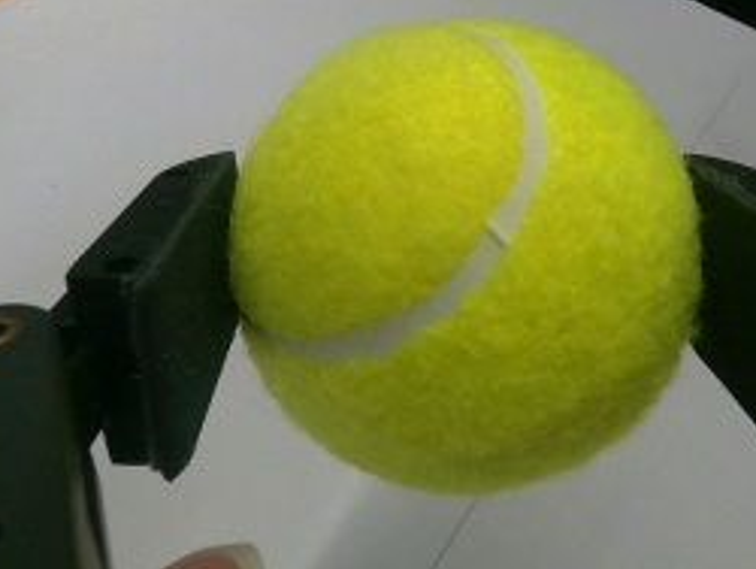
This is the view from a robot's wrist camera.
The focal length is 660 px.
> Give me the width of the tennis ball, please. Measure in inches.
Approximately 2.6 in
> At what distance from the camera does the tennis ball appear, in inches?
Approximately 3.1 in
